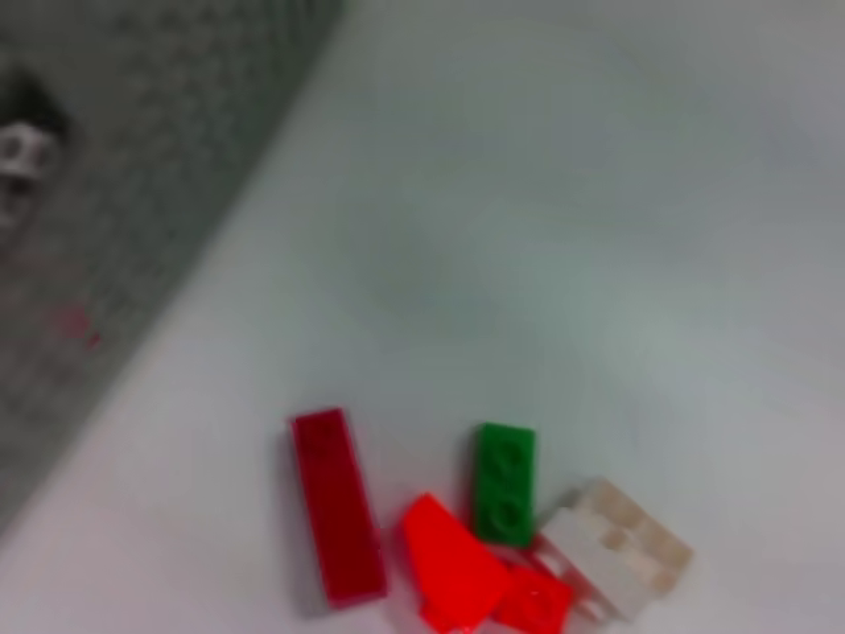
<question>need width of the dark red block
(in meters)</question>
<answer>0.015</answer>
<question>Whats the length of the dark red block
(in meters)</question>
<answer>0.049</answer>
